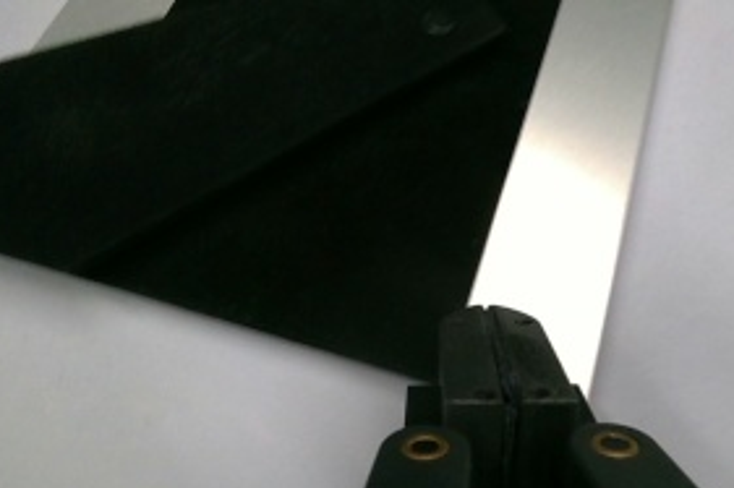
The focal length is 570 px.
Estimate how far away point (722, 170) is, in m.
0.139
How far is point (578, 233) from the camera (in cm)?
13.4
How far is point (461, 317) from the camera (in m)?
0.098
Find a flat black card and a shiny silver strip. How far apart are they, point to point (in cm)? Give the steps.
Flat black card: at (278, 168), depth: about 11.6 cm
Shiny silver strip: at (570, 183), depth: about 13.9 cm
Gap in the image plane: about 6.5 cm
Depth gap = 13.9 - 11.6 = 2.3 cm
Distance = sqrt(gap in the image plane^2 + depth gap^2) = sqrt(6.5^2 + 2.3^2) = 6.9 cm
